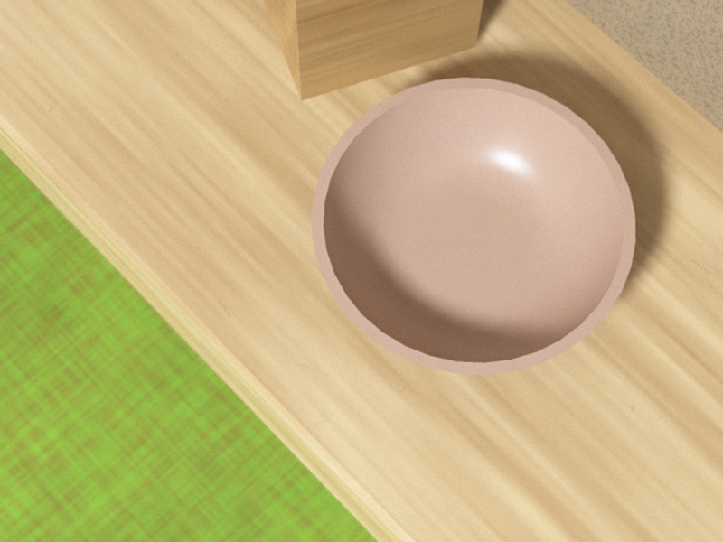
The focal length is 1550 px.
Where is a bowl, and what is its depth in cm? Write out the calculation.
Location: (473, 226)
Opposite edges: (311, 226), (634, 226)
Span in pixels = 634 - 311 = 323 px
Real span: about 8.0 cm
Depth = focal length * real span / span in pixels = 1550 * 8.0 / 323 = 38.4 cm
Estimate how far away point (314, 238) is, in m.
0.384
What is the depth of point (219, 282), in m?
0.404
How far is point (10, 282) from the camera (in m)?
1.107
